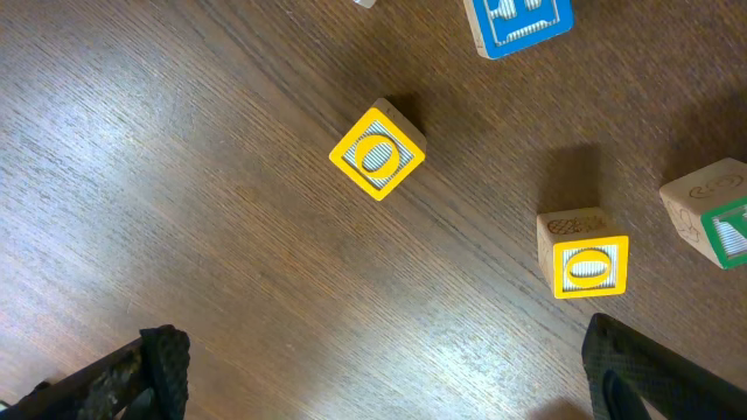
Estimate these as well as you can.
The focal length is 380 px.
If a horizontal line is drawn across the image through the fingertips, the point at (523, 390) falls below it.
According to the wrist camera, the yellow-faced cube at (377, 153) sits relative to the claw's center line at 2.4 cm up.
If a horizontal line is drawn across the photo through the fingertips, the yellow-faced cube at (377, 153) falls above it.
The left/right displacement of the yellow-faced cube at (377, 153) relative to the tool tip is 0.2 cm to the right.
